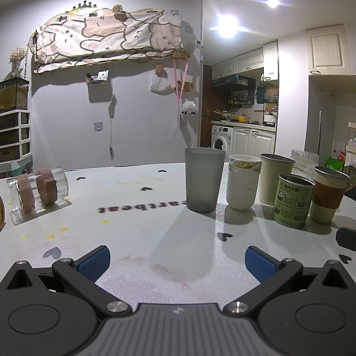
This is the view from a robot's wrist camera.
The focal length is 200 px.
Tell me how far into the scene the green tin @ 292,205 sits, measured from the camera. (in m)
0.317
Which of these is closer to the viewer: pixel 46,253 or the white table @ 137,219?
pixel 46,253
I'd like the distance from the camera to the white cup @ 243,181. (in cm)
36.8
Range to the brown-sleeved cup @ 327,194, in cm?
31.7
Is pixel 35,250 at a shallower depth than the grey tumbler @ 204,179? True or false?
true
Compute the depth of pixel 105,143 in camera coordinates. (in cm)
123.2
